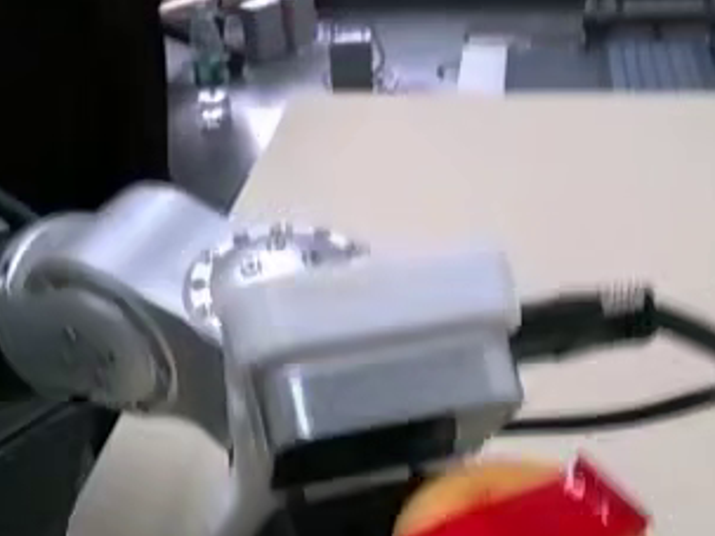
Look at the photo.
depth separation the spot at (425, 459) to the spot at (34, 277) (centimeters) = 10.2
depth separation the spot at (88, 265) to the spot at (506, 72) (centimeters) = 79.4
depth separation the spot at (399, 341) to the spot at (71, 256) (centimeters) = 11.1
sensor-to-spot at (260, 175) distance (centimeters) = 63.0
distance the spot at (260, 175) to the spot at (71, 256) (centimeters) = 38.2
